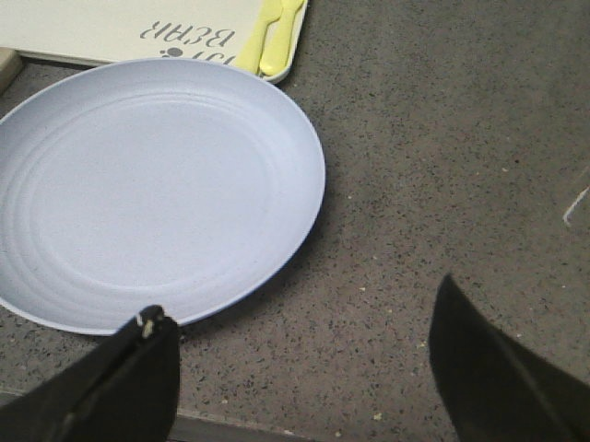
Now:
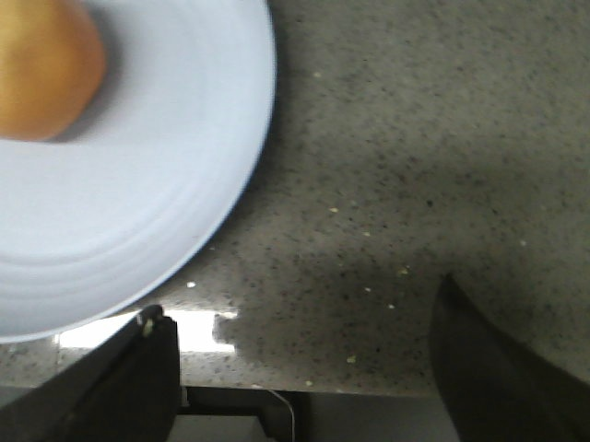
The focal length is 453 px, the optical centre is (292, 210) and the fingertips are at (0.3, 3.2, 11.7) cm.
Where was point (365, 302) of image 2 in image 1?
[390, 367]
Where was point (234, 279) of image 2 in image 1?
[277, 333]
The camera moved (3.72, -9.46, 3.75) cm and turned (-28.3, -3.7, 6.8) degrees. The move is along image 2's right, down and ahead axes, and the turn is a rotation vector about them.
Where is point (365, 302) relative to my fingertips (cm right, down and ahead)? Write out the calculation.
In image 1: (390, 367)
Lens distortion: small
With the camera's turn undone = (390, 367) rotated by (28.3, 3.7, -6.8) degrees = (422, 124)
Parallax in y = 124 − 302 = -178 px
Pixels from centre = 124 − 210 = -86 px
Depth = (focal length × move down − pixels from centre × move ahead) ÷ parallax = (453 × (-9.46) − (-86) × 3.75) ÷ (-178) = (-4285.38 − (-322.5)) ÷ (-178) = -3962.88 ÷ (-178) = 22.3 cm
Right of the camera = (x − centre x) × depth ÷ focal length = (365 − 292) × 22.3 ÷ 453 = 3.6 cm
Down from the camera = (y − centre y) × depth ÷ focal length = (302 − 210) × 22.3 ÷ 453 = 4.5 cm
Offset = (right, down, depth) − fingertips = (3.6, 4.5, 22.3) − (0.3, 3.2, 11.7) = (3.3, 1.3, 10.6) cm
Between the fingers? no
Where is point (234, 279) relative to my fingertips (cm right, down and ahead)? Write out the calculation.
In image 1: (277, 333)
Lens distortion: small
With the camera's turn undone = (277, 333) rotated by (28.3, 3.7, -6.8) degrees = (308, 104)
Parallax in y = 104 − 279 = -175 px
Pixels from centre = 104 − 210 = -106 px
Depth = (focal length × move down − pixels from centre × move ahead) ÷ parallax = (453 × (-9.46) − (-106) × 3.75) ÷ (-175) = (-4285.38 − (-397.5)) ÷ (-175) = -3887.88 ÷ (-175) = 22.2 cm
Right of the camera = (x − centre x) × depth ÷ focal length = (234 − 292) × 22.2 ÷ 453 = -2.8 cm
Down from the camera = (y − centre y) × depth ÷ focal length = (279 − 210) × 22.2 ÷ 453 = 3.4 cm
Offset = (right, down, depth) − fingertips = (-2.8, 3.4, 22.2) − (0.3, 3.2, 11.7) = (-3.1, 0.2, 10.5) cm
Between the fingers? no
